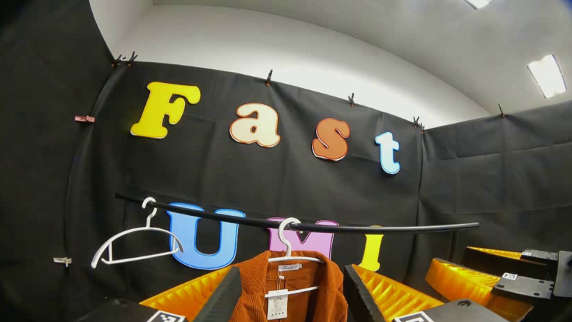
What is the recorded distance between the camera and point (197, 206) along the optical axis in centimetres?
83.1

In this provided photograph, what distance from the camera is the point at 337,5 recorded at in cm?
159.3

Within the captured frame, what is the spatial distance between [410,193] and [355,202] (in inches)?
14.50

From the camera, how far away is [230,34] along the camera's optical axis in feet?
5.376

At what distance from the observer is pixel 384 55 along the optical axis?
74.74 inches

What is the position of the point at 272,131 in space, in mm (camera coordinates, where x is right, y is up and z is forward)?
(-64, 156, 1036)

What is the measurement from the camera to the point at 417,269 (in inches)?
37.26

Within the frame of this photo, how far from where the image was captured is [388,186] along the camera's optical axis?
107.6 centimetres

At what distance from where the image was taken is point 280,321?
37.6 cm

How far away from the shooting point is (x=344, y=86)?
165.8 centimetres

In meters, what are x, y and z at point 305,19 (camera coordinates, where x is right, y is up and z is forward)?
(0.189, 1.661, 1.879)

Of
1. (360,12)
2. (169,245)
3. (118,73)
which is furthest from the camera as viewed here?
(360,12)

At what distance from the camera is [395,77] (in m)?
1.816

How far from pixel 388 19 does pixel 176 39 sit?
1.953 m

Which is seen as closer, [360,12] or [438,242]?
[438,242]

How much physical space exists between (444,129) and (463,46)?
153.8 cm

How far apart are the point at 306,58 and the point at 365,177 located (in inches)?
50.54

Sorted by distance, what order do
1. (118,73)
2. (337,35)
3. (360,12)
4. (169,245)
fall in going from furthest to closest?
1. (337,35)
2. (360,12)
3. (118,73)
4. (169,245)

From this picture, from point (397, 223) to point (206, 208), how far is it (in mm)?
933

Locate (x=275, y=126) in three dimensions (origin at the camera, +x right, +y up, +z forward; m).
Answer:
(-0.052, 0.189, 1.049)

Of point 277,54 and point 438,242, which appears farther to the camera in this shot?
point 277,54

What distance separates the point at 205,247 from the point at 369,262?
78.1cm

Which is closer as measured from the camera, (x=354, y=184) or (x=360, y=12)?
(x=354, y=184)
